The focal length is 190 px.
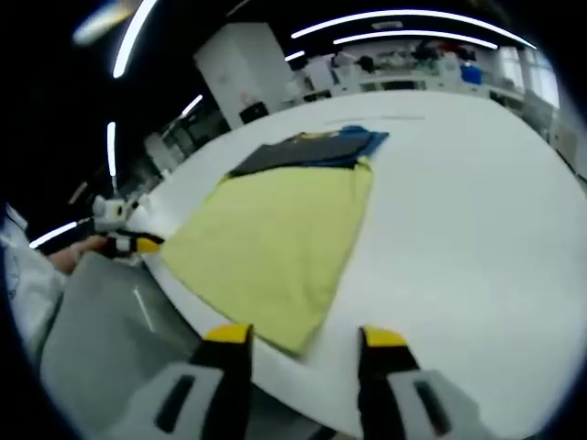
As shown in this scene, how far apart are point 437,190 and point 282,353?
0.227 meters

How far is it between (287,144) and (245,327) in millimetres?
448

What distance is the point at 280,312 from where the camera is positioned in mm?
151

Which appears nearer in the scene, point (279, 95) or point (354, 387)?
point (354, 387)

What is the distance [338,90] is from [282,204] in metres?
2.406

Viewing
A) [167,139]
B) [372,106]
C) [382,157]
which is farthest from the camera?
[167,139]

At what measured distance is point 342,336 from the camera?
0.395ft

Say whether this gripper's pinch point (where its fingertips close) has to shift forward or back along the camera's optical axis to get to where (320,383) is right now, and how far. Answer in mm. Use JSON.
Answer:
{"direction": "back", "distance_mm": 26}

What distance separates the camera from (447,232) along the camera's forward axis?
14.0cm

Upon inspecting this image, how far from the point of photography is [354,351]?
0.110m

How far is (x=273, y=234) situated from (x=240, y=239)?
0.050 metres

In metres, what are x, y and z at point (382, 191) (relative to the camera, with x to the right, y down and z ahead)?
(0.095, -0.055, 0.209)

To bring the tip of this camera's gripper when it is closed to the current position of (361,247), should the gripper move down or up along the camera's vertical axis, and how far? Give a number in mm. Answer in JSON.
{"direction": "up", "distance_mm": 46}

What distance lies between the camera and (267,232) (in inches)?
9.04

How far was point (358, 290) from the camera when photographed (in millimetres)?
141

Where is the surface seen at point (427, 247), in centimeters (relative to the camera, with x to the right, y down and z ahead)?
(10.8, 0.8, 14.0)

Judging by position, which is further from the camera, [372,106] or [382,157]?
[372,106]

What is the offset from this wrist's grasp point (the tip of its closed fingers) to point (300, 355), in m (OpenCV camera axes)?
(-0.013, 0.029, -0.007)

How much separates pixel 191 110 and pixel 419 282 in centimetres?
595.7

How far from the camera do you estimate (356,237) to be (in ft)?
0.579

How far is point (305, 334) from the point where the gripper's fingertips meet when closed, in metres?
0.018

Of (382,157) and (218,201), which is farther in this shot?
(218,201)

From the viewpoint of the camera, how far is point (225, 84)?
83.86 inches

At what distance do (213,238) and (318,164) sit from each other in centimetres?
20.5

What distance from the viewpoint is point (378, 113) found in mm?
446

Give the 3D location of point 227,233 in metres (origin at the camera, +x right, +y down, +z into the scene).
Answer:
(-0.107, -0.007, 0.263)

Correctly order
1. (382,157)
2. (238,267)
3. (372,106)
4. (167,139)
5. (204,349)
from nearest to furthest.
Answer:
(204,349)
(238,267)
(382,157)
(372,106)
(167,139)
